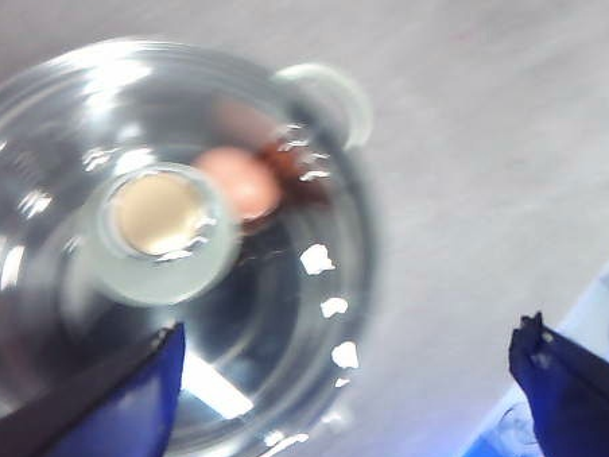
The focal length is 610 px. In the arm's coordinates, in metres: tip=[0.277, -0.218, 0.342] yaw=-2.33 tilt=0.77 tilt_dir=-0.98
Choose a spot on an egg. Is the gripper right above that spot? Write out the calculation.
Egg: at (237, 179)
Where the gripper would land: (252, 428)
Gap right in the image ≈ -0.024 m
Gap up in the image ≈ 0.156 m
Image right, in the arm's axes = (cos(yaw), sin(yaw)) = (cos(-2.33), sin(-2.33)) = (-0.688, -0.725)
Image up, in the arm's axes = (-sin(yaw), cos(yaw)) = (0.725, -0.688)
Move = gap right × image right + gap up × image up = -0.024 × (-0.688, -0.725) + 0.156 × (0.725, -0.688) = (0.130, -0.090) m
Goal = tip + move = (0.277, -0.218) + (0.130, -0.090) = (0.407, -0.308) m
Length of the move = √(0.130² + (-0.090)²) = 0.158 m
Lined up (within 0.02 m)? 0.158 ≥ 0.02, so no
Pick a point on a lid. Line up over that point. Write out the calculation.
Lid: at (146, 256)
Where the gripper would land: (252, 428)
Gap right in the image ≈ -0.063 m
Gap up in the image ≈ 0.065 m
Image right, in the arm's axes = (cos(yaw), sin(yaw)) = (cos(-2.33), sin(-2.33)) = (-0.688, -0.725)
Image up, in the arm's axes = (-sin(yaw), cos(yaw)) = (0.725, -0.688)
Move = gap right × image right + gap up × image up = -0.063 × (-0.688, -0.725) + 0.065 × (0.725, -0.688) = (0.090, 0.001) m
Goal = tip + move = (0.277, -0.218) + (0.090, 0.001) = (0.367, -0.217) m
Length of the move = √(0.090² + 0.001²) = 0.090 m
Lined up before the move (within 0.02 m)? 0.090 ≥ 0.02, so no
